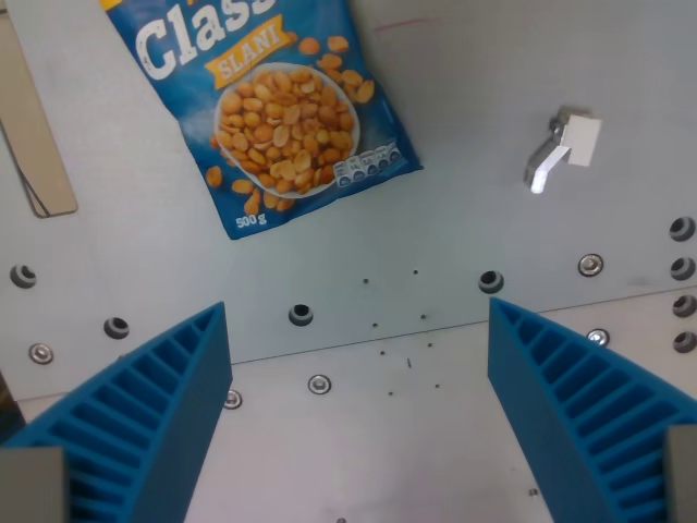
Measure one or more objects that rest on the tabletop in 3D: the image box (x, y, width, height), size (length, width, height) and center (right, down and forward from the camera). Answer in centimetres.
- white metal bracket: [525, 108, 77, 86], [5.5, 3.1, 1.9], [13.6, -7.0, 42.4] cm

